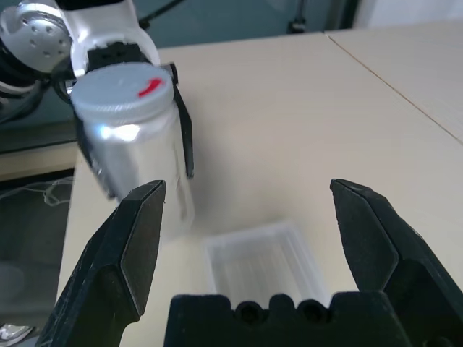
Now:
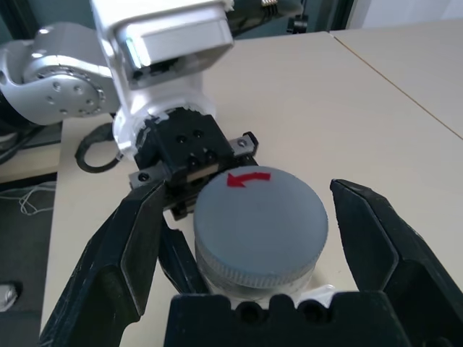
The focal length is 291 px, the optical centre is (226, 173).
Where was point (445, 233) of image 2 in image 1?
[405, 191]
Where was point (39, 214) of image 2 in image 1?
[61, 205]
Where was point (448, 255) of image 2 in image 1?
[404, 208]
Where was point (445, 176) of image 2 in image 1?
[416, 145]
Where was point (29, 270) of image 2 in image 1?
[48, 254]
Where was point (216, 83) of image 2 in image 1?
[210, 71]
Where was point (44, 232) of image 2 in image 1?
[63, 221]
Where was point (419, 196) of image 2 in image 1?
[387, 161]
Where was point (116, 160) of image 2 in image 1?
hidden
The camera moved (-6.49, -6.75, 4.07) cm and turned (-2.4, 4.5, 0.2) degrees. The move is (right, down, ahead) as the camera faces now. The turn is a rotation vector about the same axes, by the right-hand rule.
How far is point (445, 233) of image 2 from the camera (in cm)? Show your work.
In image 1: (405, 191)
Lens distortion: small
With the camera's turn undone = (405, 191) rotated by (2.4, -4.5, -0.2) degrees = (375, 178)
Shift in x = 375 - 445 = -70 px
Pixels from centre = 375 - 226 = 149 px
Depth = (focal length * move right - pixels from centre * move ahead) / shift = (291 * (-6.49) - 149 * 4.07) / (-70) = (-1888.59 - 606.43) / (-70) = -2495.02 / (-70) = 35.6 cm
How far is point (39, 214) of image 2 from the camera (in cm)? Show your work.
In image 1: (61, 205)
Lens distortion: small
With the camera's turn undone = (61, 205) rotated by (2.4, -4.5, -0.2) degrees = (30, 195)
Shift in y = 195 - 214 = -19 px
Pixels from centre = 195 - 173 = 22 px
Depth = (focal length * move down - pixels from centre * move ahead) / shift = (291 * (-6.75) - 22 * 4.07) / (-19) = (-1964.25 - 89.54) / (-19) = -2053.79 / (-19) = 108.1 cm
